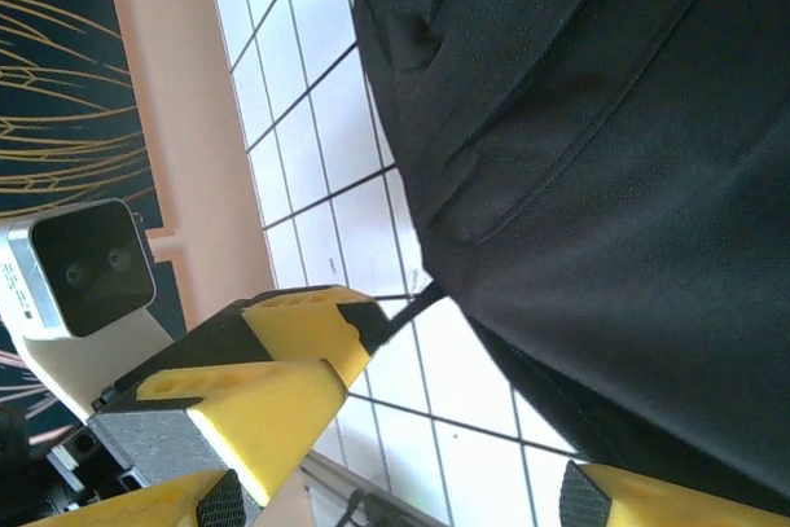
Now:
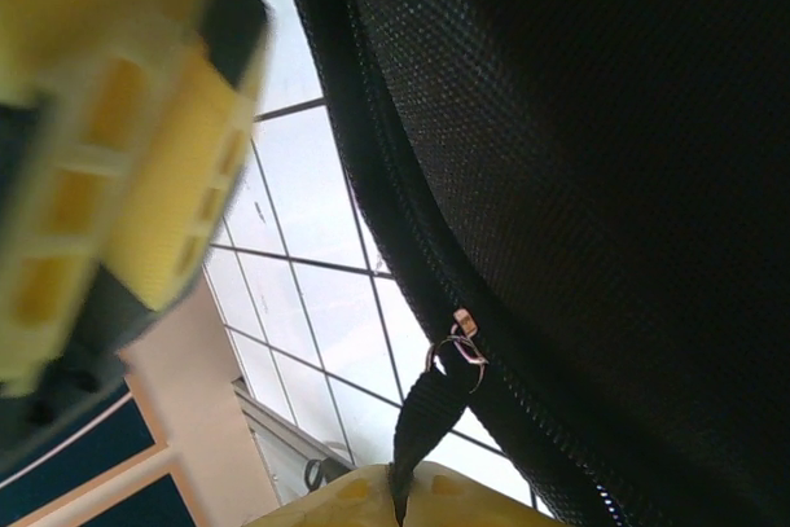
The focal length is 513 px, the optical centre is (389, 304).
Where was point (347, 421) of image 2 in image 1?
[387, 447]
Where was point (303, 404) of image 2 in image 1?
[353, 443]
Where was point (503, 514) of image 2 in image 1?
on the gripper
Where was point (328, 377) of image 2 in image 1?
[374, 405]
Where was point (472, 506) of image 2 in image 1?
on the gripper
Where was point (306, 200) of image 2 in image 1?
[366, 247]
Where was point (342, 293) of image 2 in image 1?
hidden
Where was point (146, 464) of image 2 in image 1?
hidden
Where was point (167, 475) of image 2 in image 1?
hidden
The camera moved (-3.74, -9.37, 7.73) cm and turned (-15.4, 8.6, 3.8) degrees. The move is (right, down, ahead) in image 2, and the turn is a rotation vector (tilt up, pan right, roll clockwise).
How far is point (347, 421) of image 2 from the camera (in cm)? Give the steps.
Same point in image 1: (387, 447)
Lens distortion: small
Corrected for the turn = (387, 447) rotated by (15.4, -8.6, -3.8) degrees = (315, 309)
Disparity in y = 309 - 421 = -112 px
Pixels from centre = 309 - 304 = 5 px
Depth = (focal length · move down - pixels from centre · move ahead) / disparity = (513 · (-9.37) - 5 · 7.73) / (-112) = (-4806.81 - 38.65) / (-112) = -4845.46 / (-112) = 43.3 cm
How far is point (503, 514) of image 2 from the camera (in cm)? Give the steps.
Same point in image 1: it moves with the camera, so can't triangulate
Estimated depth ≈ 7.0 cm
